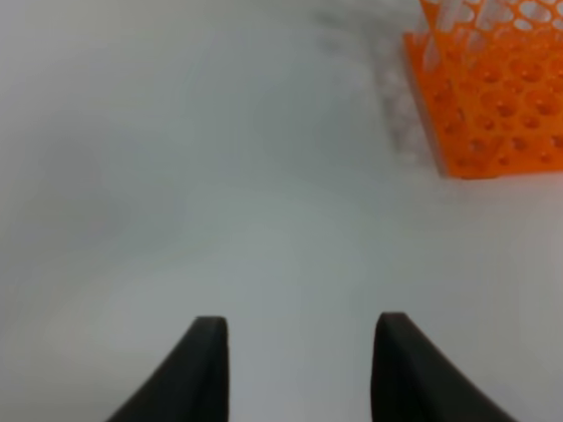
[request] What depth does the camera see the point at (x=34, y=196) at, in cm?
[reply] Estimated at 44.4 centimetres.
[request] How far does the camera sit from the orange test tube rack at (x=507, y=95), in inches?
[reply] 19.3 inches from the camera.
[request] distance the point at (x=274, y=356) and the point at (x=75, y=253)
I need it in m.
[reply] Somewhere around 0.154 metres.
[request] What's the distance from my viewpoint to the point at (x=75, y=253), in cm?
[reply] The point at (x=75, y=253) sits about 42.2 centimetres away.
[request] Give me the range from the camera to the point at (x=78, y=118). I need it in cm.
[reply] Depth: 48.7 centimetres.
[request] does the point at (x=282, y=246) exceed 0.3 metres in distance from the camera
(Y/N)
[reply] Y
